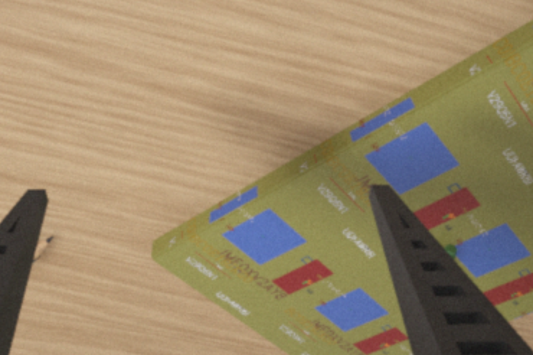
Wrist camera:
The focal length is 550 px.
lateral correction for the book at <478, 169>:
Right.
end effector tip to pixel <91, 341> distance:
207 mm.
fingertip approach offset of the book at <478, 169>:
53 mm.
